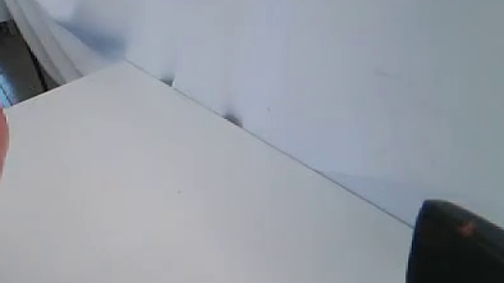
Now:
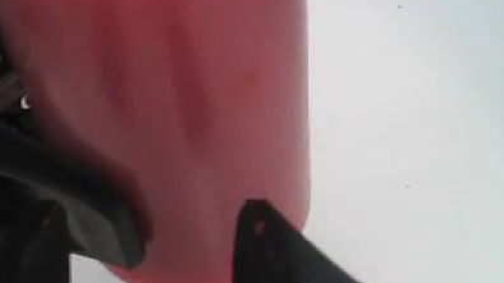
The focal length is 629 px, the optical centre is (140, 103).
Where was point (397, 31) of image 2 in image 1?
[175, 210]
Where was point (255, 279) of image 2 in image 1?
on the gripper
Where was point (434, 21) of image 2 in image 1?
[199, 198]
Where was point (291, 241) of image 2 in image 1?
on the gripper
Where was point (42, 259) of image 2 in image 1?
on the gripper
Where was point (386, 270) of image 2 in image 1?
out of view
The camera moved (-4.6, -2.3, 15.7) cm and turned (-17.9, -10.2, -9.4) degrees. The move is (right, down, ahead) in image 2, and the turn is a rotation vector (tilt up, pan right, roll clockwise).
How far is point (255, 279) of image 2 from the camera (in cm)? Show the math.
In image 1: it moves with the camera, so can't triangulate
Depth ≈ 10.1 cm
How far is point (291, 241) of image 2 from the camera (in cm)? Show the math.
In image 1: it moves with the camera, so can't triangulate
Depth ≈ 9.8 cm
